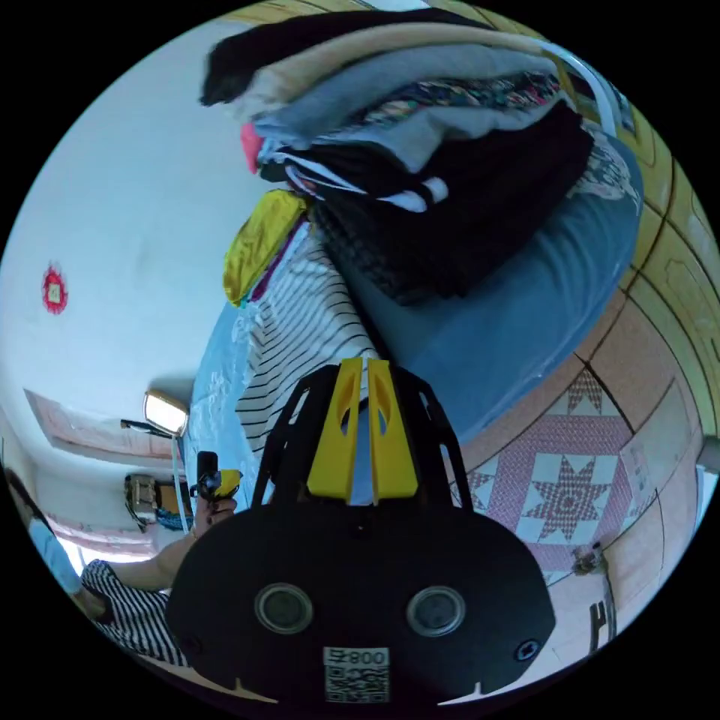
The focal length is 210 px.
pixel [293, 466] further than 4 inches from cam
(yes/no)
no
Need the farther of pixel [310, 311] and pixel [301, 266] from the camera. Use a full sentence.
Between pixel [310, 311] and pixel [301, 266], the one lying at greater depth is pixel [301, 266].
Depth to pixel [200, 400], please. (in inches) Use a full sentence.
The scene depth at pixel [200, 400] is 42.0 inches.
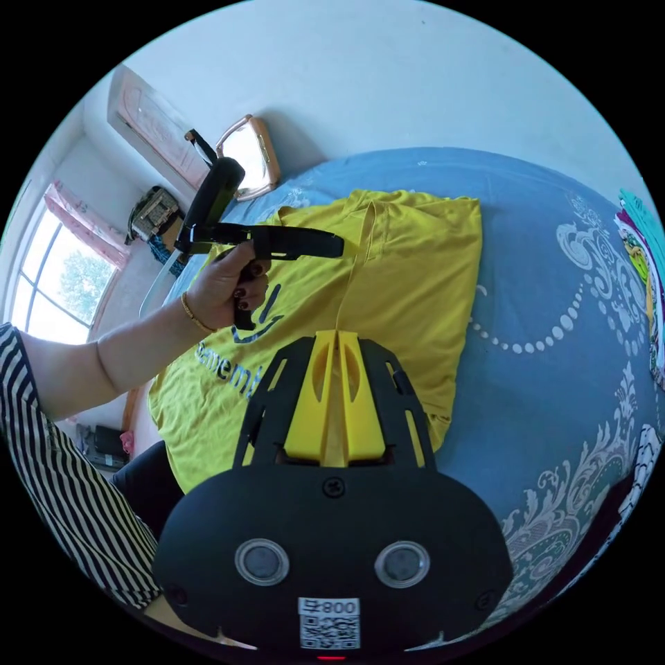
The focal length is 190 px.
pixel [442, 409] further than 3 inches from cam
(yes/no)
yes
Need the farther of pixel [479, 307] and pixel [441, 463] from the camera. Use a full sentence.
Between pixel [479, 307] and pixel [441, 463], the one lying at greater depth is pixel [479, 307].
Depth to pixel [442, 437], please. (in inches) Use a full sentence.
The scene depth at pixel [442, 437] is 6.2 inches.
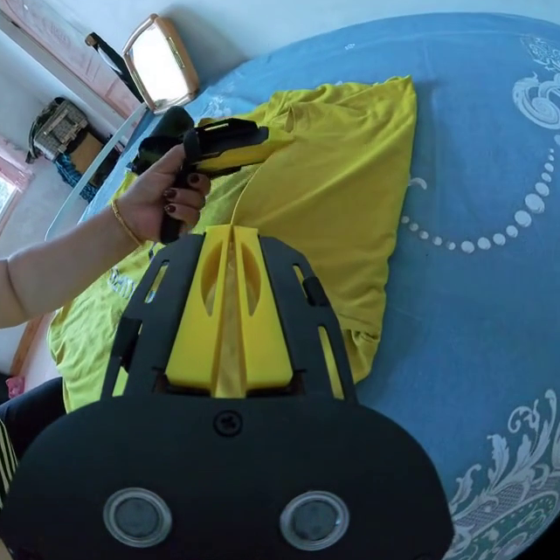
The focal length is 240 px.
pixel [259, 341] further than 1.5 inches from cam
(yes/no)
yes
Need the farther of pixel [148, 333] and pixel [153, 197] from the camera. Use a full sentence.
Between pixel [148, 333] and pixel [153, 197], the one lying at greater depth is pixel [153, 197].
Depth to pixel [387, 408], please. (in inches) Use a full sentence.
The scene depth at pixel [387, 408] is 7.0 inches.
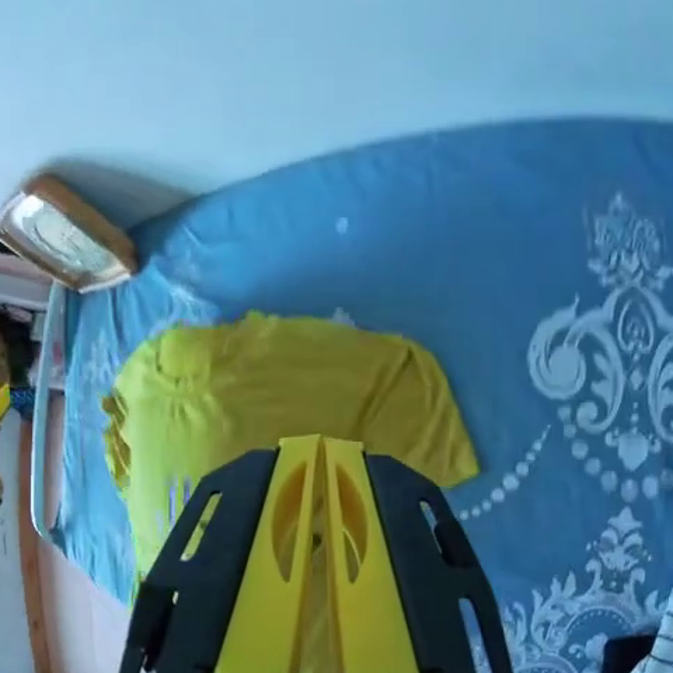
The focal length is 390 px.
pixel [623, 471] further than 30 inches from cam
(yes/no)
no
Need the farther of pixel [567, 464] and pixel [55, 300] from the camera. Use a full sentence.
Between pixel [567, 464] and pixel [55, 300], the one lying at greater depth is pixel [55, 300].
Depth to pixel [376, 304], please. (in inches) Use a full sentence.
The scene depth at pixel [376, 304] is 24.4 inches.
